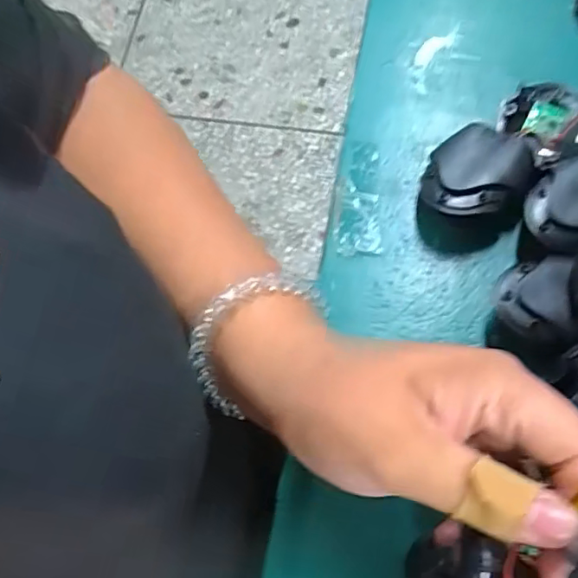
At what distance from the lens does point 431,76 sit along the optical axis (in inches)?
13.46

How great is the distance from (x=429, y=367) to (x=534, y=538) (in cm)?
5.9

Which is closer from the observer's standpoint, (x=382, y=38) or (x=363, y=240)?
(x=363, y=240)

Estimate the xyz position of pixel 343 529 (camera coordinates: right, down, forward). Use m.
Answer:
(0.024, 0.105, 0.229)

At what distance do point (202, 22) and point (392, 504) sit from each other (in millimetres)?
1472

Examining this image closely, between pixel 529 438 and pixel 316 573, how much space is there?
12.4 cm

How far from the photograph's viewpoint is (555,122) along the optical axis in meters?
0.309

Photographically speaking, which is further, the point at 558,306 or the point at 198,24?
the point at 198,24

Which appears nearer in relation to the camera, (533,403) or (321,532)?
(533,403)

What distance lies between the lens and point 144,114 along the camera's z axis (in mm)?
285

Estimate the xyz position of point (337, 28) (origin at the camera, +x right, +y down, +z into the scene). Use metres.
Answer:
(0.125, -0.619, 1.426)

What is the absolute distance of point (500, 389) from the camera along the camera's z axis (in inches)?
6.36

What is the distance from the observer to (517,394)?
0.525ft

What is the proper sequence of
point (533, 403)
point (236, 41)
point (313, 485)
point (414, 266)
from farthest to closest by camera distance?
point (236, 41) > point (414, 266) > point (313, 485) > point (533, 403)

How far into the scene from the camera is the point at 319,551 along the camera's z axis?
0.753 feet

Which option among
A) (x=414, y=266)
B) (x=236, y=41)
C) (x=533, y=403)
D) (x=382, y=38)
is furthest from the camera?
(x=236, y=41)

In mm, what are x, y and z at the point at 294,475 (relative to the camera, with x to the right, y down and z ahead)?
(3, 80, 230)

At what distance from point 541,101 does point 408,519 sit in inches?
9.54

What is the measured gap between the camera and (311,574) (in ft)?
0.751

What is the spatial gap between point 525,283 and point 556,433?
0.365ft

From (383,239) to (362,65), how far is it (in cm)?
12.8

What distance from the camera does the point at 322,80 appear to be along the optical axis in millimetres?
1350

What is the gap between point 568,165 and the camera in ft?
0.909
